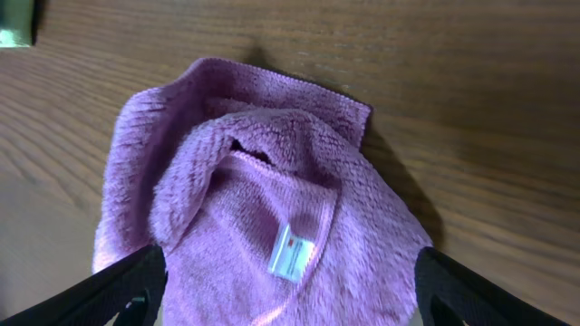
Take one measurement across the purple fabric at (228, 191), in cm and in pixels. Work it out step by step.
Real span ~ 13.1 cm
Edge pixels: (103, 192), (391, 191)
Apparent span = sqrt((391 - 103)**2 + (192 - 191)**2) = 288 px
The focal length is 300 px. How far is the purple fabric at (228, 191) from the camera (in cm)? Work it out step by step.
Distance = focal length * real span / apparent span = 300 * 13.1 / 288 = 13.6 cm
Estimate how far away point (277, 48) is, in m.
0.175
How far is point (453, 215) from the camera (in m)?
0.134
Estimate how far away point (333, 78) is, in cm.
16.0
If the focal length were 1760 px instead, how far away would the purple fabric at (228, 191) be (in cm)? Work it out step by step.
Distance = focal length * real span / apparent span = 1760 * 13.1 / 288 = 80.1 cm
